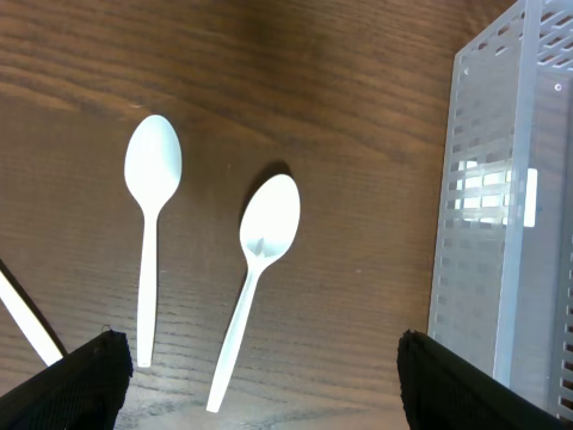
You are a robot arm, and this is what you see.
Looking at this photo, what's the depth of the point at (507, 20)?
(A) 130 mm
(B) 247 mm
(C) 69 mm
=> (B) 247 mm
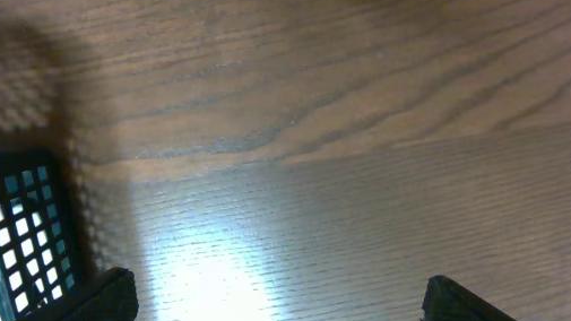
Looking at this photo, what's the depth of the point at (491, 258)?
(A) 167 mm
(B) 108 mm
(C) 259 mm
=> (C) 259 mm
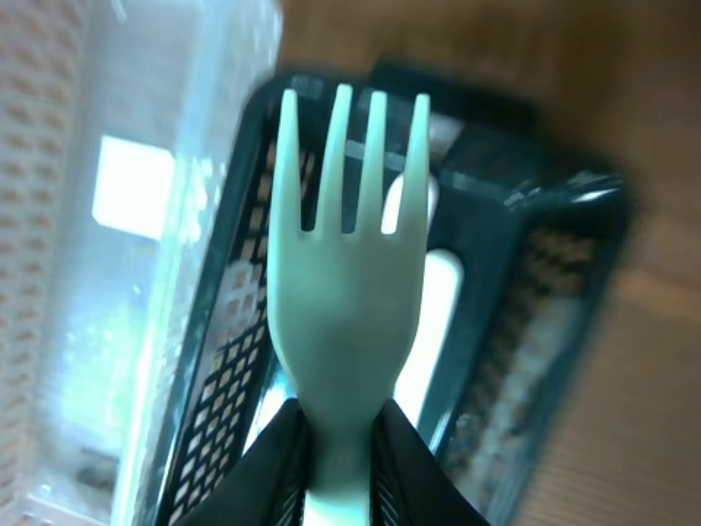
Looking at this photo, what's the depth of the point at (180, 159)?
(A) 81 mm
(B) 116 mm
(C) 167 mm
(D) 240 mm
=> (D) 240 mm
